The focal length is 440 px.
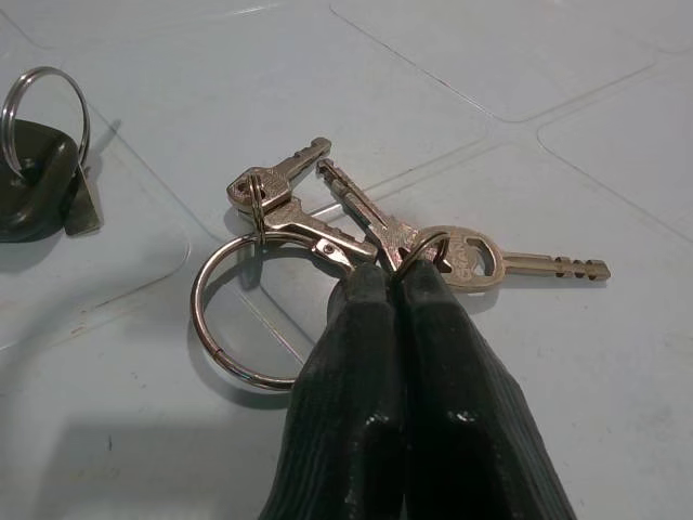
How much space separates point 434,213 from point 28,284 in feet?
0.334

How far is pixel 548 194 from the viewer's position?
0.132 metres

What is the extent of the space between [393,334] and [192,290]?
5.2 cm

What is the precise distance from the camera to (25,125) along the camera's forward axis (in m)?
0.110

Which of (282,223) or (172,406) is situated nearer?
(172,406)

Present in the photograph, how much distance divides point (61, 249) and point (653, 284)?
0.491 ft

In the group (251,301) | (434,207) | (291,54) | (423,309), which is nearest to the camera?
(423,309)

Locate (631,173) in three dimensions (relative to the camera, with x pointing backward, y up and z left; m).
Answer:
(-0.141, 0.025, -0.092)

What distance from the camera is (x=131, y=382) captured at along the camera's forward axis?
0.090 meters

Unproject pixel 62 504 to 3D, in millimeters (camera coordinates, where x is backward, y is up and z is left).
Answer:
(-76, -44, 49)

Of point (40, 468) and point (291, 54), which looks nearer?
point (40, 468)

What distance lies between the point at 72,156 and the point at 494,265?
0.114 metres

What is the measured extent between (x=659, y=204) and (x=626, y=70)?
0.079 metres

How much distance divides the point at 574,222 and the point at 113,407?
0.124 metres

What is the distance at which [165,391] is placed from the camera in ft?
0.292

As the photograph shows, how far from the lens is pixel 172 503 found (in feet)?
0.254

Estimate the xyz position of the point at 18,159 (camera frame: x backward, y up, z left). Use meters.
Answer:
(-0.105, 0.022, 0.078)

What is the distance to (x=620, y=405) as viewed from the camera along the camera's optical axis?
3.67 inches

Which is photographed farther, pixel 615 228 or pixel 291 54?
pixel 291 54

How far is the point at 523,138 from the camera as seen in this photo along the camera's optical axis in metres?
0.148

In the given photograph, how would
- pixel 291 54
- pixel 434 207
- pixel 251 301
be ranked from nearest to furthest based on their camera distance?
pixel 251 301 → pixel 434 207 → pixel 291 54

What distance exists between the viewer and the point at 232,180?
124 millimetres

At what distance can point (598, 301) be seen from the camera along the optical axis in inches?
4.32
